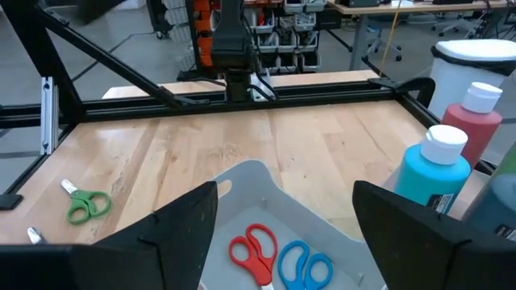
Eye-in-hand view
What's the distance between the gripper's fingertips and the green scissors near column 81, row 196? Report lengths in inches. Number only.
15.5
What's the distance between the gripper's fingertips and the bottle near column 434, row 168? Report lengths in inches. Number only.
6.5
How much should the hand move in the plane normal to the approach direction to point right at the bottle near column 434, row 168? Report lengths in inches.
5.1 to the right, 1.3 down
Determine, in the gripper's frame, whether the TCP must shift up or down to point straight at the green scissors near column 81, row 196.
down
